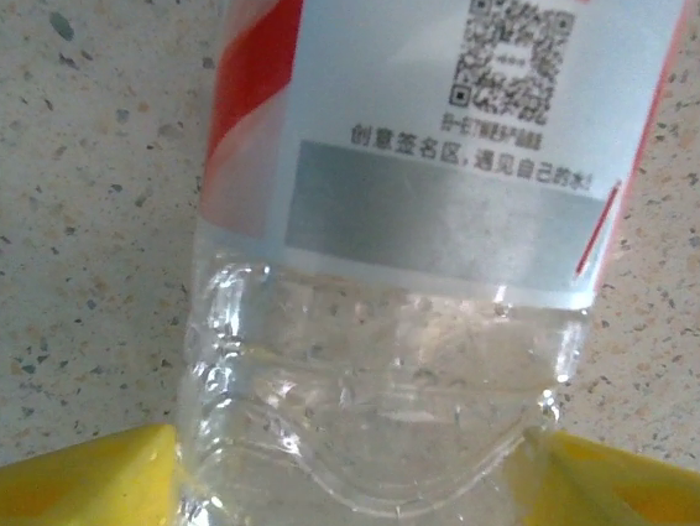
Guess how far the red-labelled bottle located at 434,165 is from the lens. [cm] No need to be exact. 5 cm
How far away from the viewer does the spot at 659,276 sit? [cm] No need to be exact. 14 cm
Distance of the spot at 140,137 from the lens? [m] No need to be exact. 0.10 m
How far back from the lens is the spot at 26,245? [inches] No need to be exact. 4 in
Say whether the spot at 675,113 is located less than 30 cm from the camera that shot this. yes
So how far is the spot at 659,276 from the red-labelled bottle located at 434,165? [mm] 116 mm
